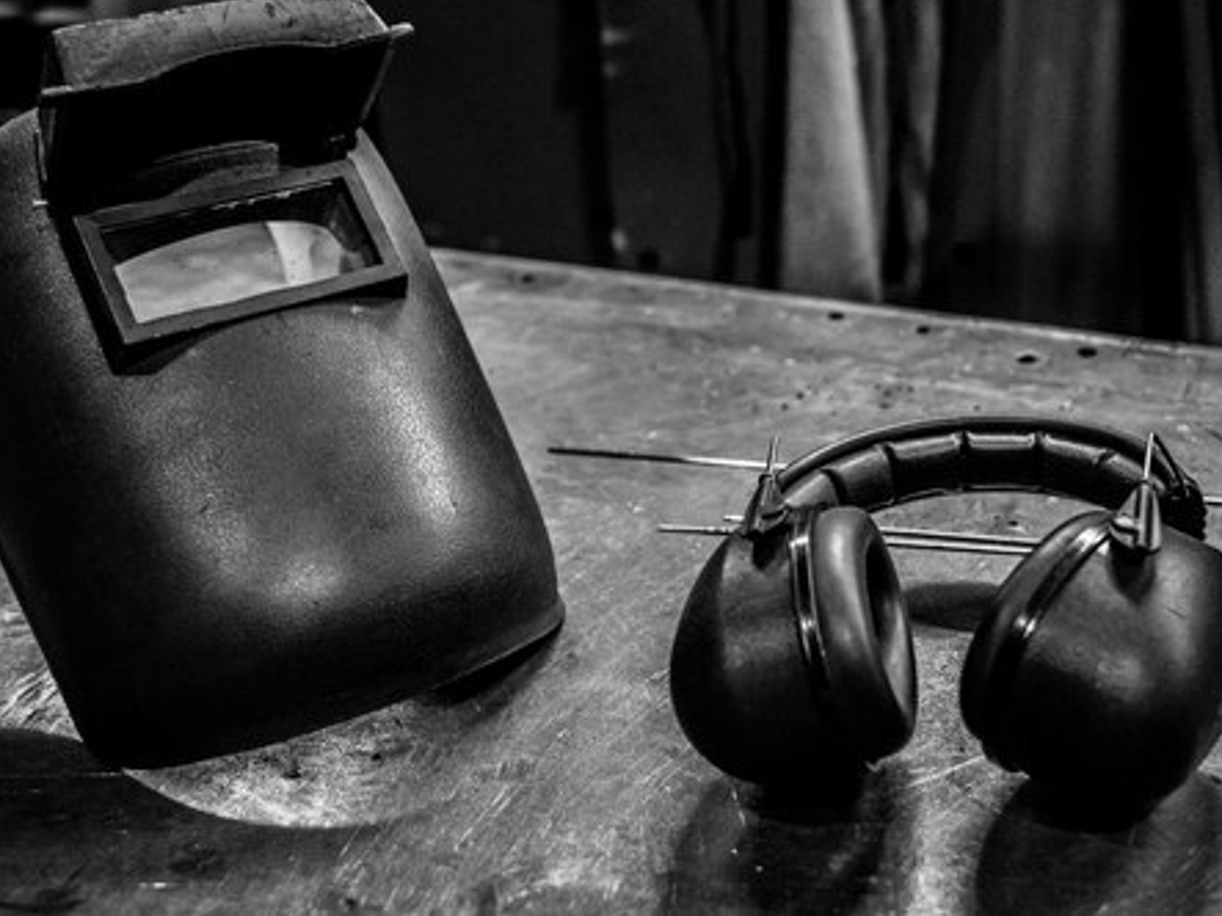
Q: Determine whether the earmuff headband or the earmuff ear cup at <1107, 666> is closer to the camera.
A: The earmuff ear cup, I think.
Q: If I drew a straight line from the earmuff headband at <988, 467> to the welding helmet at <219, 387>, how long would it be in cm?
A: It's about 29.9 cm.
